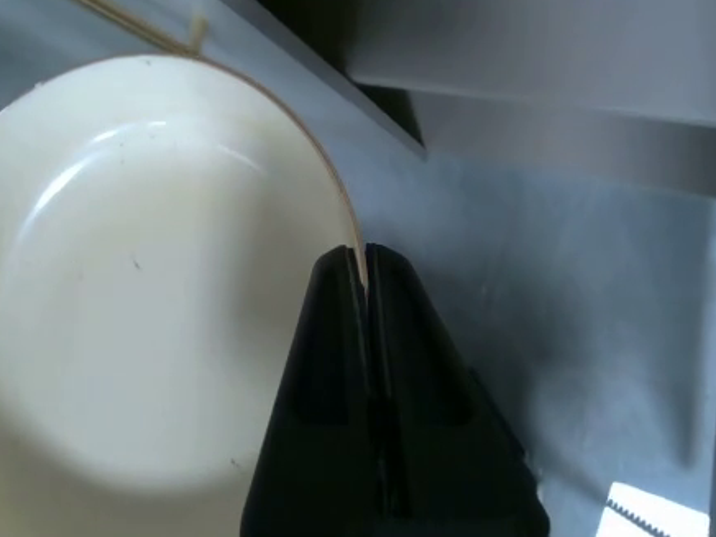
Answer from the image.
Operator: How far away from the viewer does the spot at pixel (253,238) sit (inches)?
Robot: Approx. 6.4 in
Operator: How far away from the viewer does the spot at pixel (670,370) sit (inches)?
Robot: Approx. 30.1 in
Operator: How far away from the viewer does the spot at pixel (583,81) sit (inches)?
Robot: Approx. 17.7 in
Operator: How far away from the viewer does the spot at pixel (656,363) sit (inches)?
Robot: Approx. 30.4 in
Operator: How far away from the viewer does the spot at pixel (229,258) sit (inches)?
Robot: Approx. 6.5 in
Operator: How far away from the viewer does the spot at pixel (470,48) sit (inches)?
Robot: Approx. 19.1 in
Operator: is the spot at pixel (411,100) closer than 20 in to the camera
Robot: No
